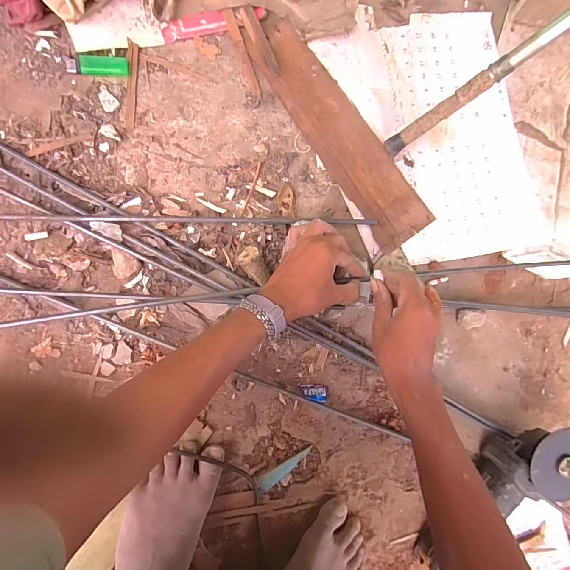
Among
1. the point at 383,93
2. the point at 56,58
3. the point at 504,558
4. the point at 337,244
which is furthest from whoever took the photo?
the point at 383,93

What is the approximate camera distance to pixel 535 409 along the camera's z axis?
561 mm

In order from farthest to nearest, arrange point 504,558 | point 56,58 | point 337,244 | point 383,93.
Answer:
1. point 383,93
2. point 56,58
3. point 337,244
4. point 504,558

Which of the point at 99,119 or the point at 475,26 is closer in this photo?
the point at 99,119

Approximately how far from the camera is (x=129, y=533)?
1.386ft

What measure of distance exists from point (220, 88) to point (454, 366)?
0.573 meters

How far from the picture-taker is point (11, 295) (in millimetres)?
444

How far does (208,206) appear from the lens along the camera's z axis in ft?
1.645

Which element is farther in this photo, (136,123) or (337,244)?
(136,123)

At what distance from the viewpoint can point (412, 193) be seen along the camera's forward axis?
549 mm

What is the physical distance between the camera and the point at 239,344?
13.05 inches

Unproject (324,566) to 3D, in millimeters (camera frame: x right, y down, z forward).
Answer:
(53, 382, 459)

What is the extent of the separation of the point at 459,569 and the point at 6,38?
0.828 meters

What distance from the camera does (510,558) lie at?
0.284 meters

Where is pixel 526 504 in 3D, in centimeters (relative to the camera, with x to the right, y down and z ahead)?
(40.0, 36.3, 55.9)

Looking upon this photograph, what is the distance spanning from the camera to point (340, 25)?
0.521m

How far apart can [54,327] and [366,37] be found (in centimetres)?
64.8

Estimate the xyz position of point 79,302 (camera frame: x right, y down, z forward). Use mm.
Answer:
(-281, 23, 462)

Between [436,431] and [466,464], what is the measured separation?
0.039m

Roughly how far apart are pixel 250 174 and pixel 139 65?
22.5 centimetres

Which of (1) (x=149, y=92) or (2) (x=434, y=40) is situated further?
(2) (x=434, y=40)

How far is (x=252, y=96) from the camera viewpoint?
52.4cm

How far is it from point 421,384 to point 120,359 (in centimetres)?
38.5
